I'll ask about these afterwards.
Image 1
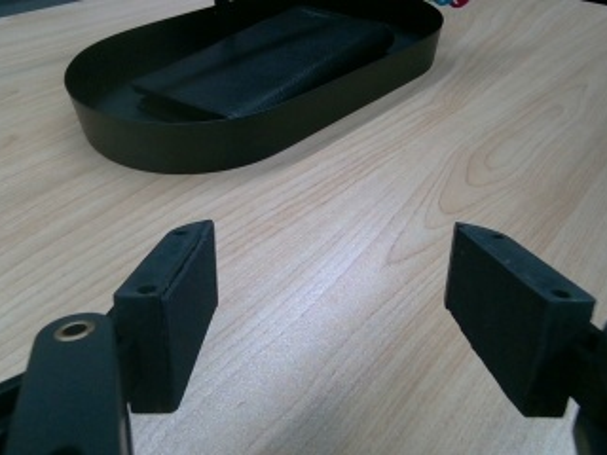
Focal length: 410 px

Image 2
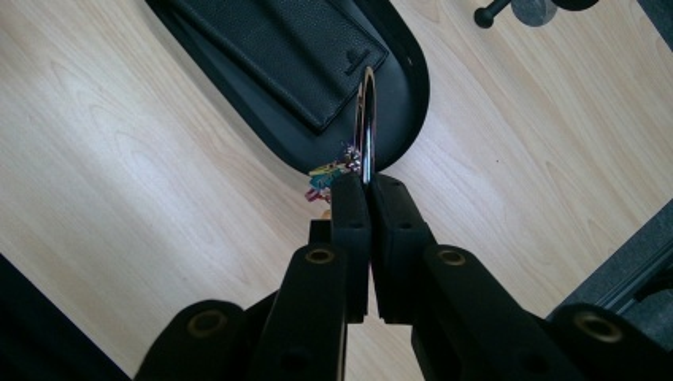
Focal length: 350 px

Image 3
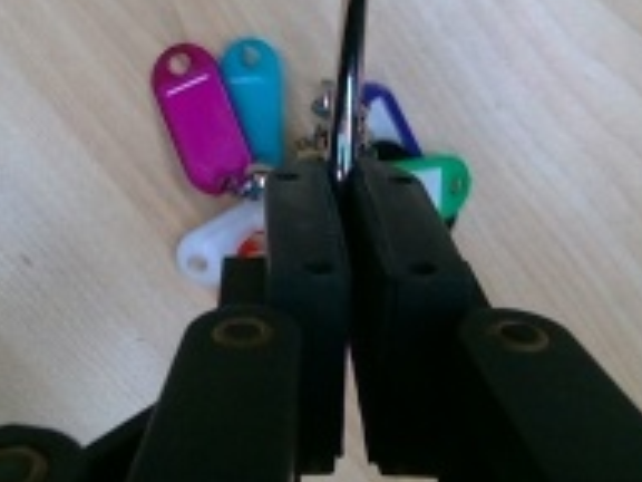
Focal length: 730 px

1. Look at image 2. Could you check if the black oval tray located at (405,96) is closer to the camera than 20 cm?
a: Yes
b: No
b
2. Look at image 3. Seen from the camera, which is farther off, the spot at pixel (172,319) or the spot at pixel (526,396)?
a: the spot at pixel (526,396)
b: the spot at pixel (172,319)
b
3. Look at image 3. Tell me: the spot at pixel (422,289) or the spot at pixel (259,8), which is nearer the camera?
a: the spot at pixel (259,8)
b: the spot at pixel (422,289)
b
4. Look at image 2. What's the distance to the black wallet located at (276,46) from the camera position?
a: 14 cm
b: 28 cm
b
